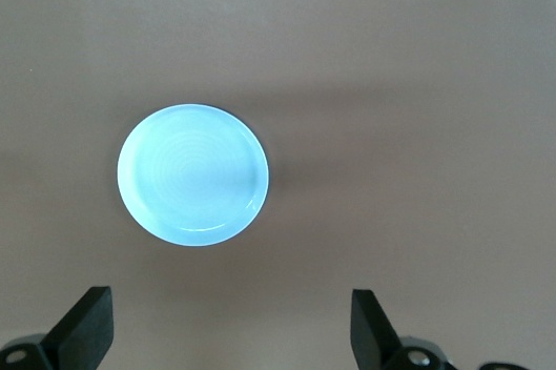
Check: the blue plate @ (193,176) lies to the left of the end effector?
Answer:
yes
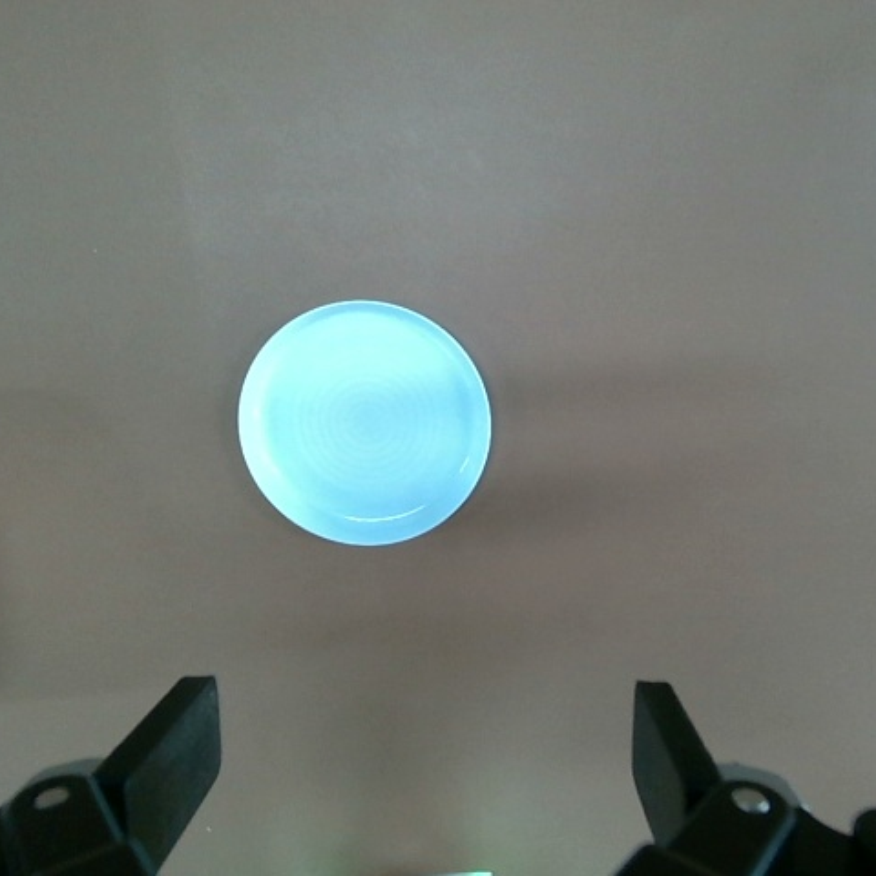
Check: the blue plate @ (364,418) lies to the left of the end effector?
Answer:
yes
